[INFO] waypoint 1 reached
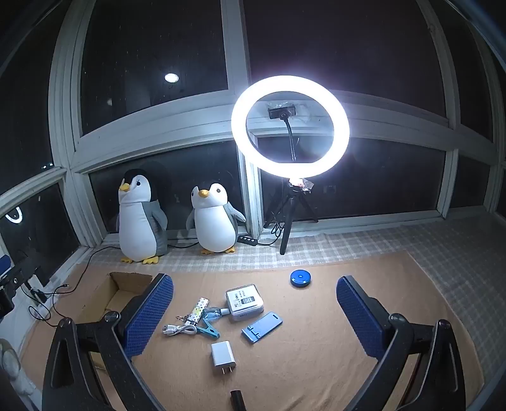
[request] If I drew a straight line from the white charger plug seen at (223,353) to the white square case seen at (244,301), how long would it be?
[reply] 12.6 centimeters.
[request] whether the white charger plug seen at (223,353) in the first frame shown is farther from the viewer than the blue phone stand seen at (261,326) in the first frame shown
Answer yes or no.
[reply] No.
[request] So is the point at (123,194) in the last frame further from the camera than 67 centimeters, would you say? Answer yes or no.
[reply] No.
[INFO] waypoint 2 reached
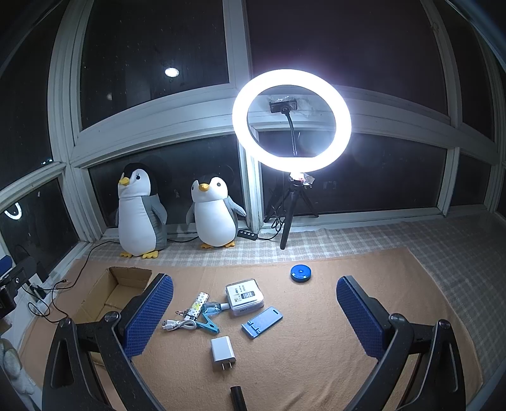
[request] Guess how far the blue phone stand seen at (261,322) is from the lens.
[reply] 34.1 centimeters.
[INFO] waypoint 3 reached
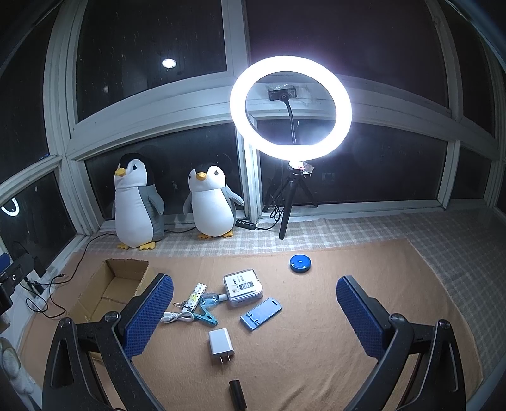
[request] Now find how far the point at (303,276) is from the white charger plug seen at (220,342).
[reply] 23.3 centimeters.
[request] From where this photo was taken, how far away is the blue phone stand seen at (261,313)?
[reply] 34.1 centimeters.
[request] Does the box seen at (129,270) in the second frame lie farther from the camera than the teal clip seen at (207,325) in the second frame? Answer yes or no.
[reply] Yes.
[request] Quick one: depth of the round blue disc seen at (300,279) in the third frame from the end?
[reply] 43.9 centimeters.
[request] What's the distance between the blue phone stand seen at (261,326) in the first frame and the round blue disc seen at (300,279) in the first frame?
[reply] 15.2 centimeters.
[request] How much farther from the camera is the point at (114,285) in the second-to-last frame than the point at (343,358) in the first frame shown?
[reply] 16.9 centimeters.
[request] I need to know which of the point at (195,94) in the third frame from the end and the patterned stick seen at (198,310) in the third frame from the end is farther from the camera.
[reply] The point at (195,94) in the third frame from the end.
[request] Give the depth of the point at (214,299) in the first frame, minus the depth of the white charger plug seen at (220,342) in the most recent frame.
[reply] 14.8 centimeters.
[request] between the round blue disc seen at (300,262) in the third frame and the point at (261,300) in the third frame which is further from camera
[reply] The round blue disc seen at (300,262) in the third frame.
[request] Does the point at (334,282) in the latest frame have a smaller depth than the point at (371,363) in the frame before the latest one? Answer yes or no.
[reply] No.
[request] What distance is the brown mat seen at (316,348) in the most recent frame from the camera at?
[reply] 26.7 centimeters.
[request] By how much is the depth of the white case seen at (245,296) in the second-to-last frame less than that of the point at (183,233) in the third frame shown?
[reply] 22.6 centimeters.
